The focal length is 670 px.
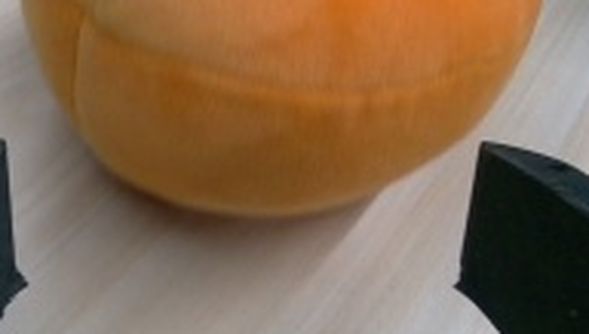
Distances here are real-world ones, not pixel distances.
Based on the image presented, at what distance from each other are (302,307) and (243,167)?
51 millimetres

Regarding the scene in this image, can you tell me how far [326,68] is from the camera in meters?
0.138

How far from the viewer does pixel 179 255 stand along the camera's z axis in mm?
181

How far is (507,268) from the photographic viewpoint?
0.097 metres

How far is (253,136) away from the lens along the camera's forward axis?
5.65 inches

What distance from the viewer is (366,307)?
18.8cm

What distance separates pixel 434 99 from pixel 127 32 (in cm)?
7.0

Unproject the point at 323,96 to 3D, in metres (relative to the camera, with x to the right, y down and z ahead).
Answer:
(0.005, -0.015, 0.140)

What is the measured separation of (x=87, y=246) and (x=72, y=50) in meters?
0.057

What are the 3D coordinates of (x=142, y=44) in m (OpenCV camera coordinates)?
(-0.031, -0.025, 0.132)

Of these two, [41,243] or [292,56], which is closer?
[292,56]

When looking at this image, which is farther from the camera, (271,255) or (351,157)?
(271,255)

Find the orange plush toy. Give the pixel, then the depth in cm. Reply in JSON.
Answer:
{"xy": [283, 1], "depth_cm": 13.2}

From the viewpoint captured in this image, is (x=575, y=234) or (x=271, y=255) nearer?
(x=575, y=234)

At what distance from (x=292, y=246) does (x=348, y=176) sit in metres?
0.042

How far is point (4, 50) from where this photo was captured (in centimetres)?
21.3

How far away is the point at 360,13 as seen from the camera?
13.7cm

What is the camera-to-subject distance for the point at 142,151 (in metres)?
0.150
